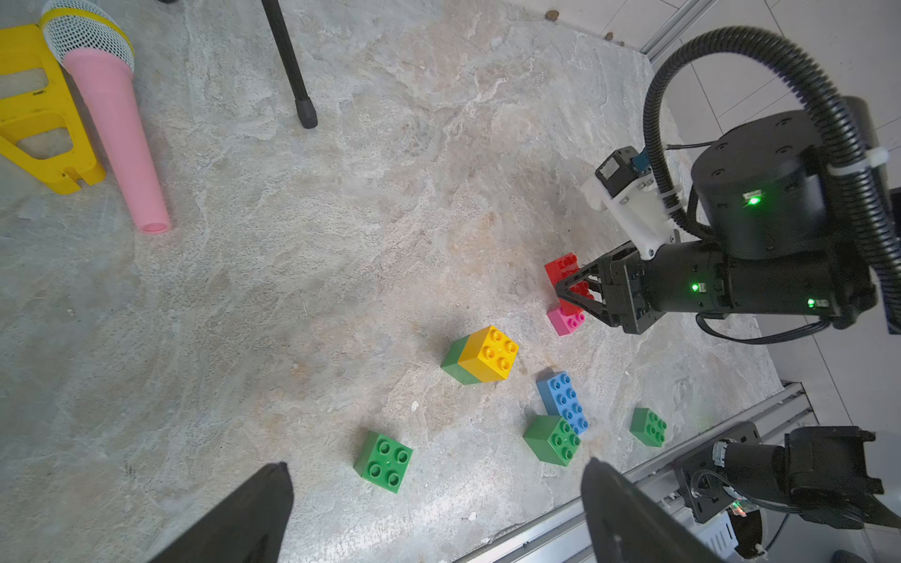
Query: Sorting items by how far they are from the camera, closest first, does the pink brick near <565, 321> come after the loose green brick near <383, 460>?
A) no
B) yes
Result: B
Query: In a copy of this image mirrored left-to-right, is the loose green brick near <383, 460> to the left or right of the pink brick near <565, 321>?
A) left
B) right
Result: B
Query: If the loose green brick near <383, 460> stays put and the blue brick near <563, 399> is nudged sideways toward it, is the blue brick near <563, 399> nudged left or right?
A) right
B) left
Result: B
